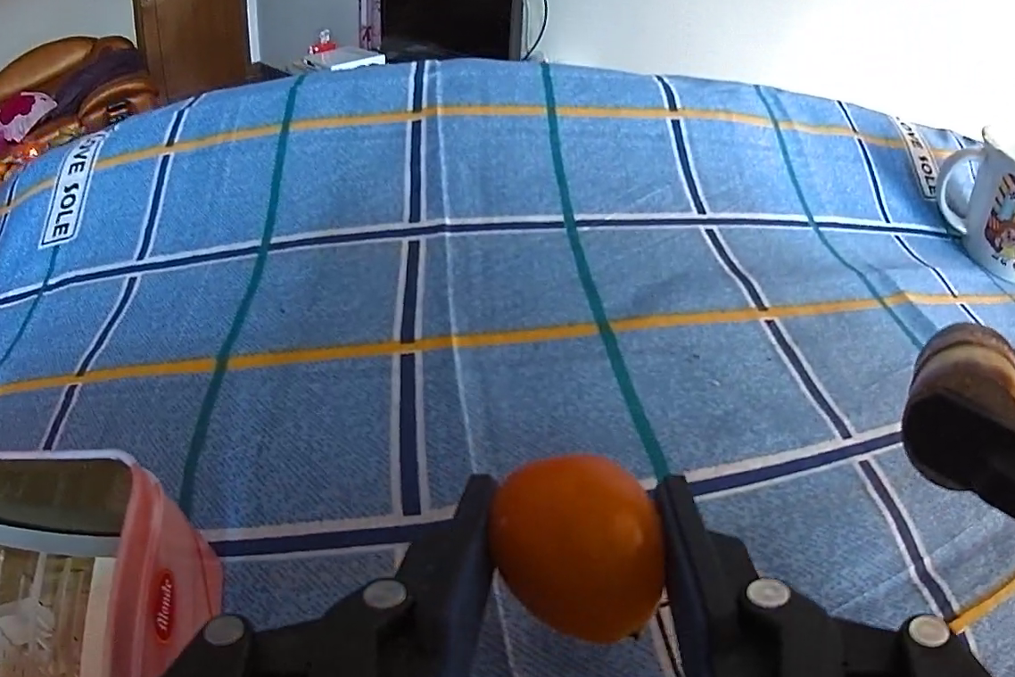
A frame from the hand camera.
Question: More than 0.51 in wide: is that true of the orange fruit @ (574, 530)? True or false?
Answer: true

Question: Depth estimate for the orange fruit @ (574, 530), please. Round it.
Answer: ~4 in

